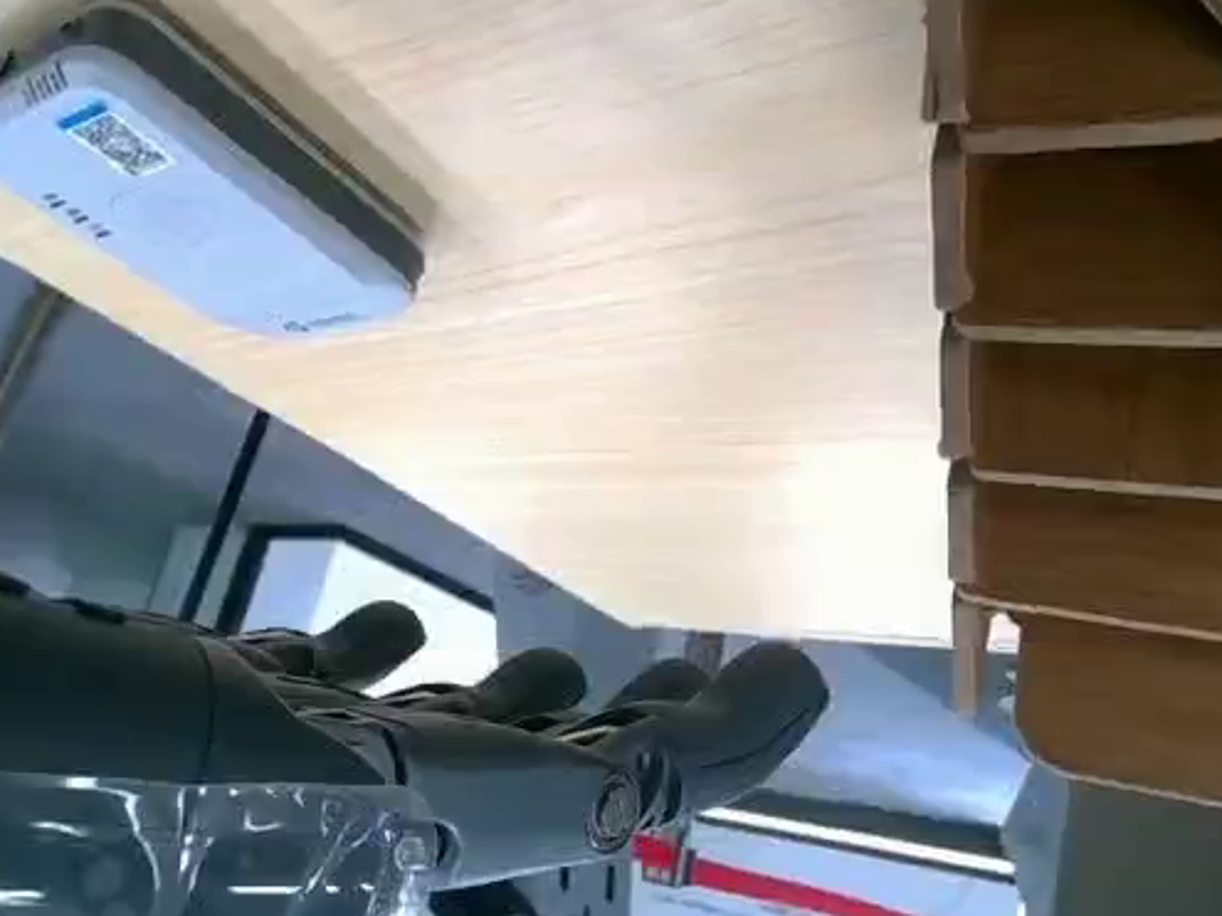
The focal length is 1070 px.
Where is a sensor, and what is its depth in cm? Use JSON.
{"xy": [191, 191], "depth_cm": 28.7}
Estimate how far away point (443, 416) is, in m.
0.473
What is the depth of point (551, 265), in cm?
33.6
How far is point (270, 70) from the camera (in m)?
0.282
